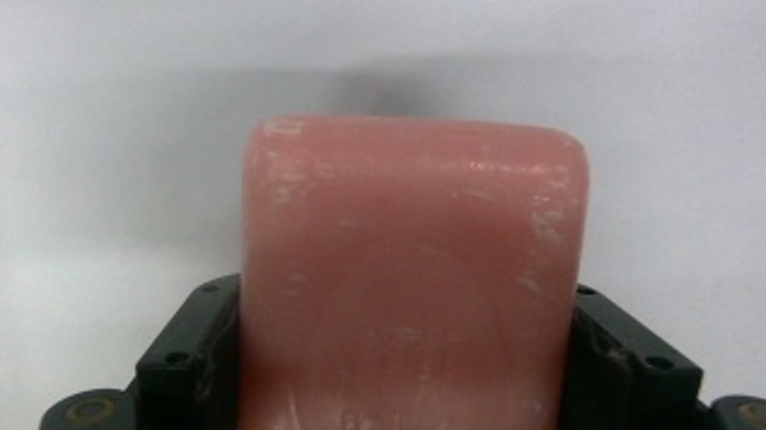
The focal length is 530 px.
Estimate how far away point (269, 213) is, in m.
0.072
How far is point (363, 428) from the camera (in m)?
0.076
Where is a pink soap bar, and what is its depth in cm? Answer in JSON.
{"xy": [414, 213], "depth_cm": 7.1}
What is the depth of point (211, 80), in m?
0.121
